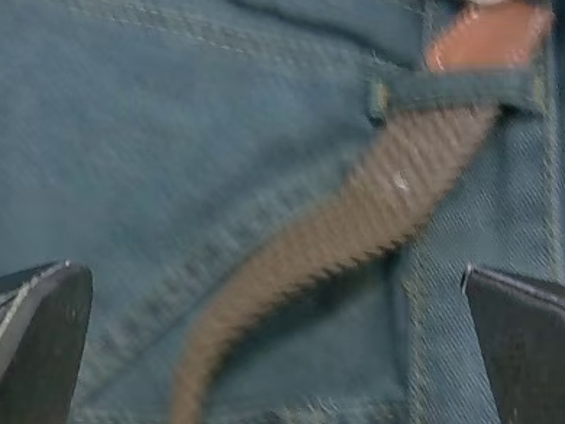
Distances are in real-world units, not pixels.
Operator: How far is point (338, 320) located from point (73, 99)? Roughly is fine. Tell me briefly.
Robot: About 0.12 metres apart.
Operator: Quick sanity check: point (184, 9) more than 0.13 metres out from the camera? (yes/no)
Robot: Yes.
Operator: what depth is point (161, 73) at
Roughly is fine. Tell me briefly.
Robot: Roughly 0.20 metres.
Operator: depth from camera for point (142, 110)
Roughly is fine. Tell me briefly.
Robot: Somewhere near 0.20 metres.
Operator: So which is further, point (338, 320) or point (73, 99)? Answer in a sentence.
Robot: I think point (73, 99).
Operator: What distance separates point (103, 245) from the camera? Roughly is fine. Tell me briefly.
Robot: Somewhere near 0.18 metres.
